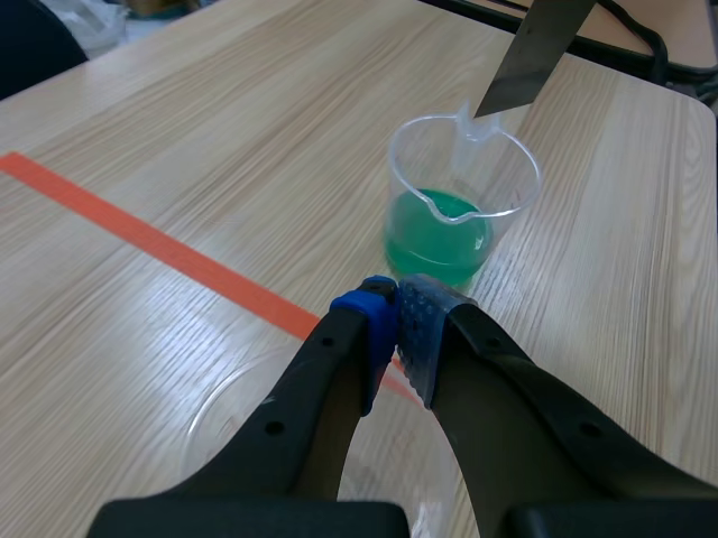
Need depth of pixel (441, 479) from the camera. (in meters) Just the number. 0.232
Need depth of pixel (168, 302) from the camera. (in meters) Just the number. 0.276
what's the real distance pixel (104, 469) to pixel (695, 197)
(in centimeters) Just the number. 51.3
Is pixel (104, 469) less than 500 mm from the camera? Yes
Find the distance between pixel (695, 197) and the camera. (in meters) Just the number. 0.412
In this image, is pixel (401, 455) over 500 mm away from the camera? No
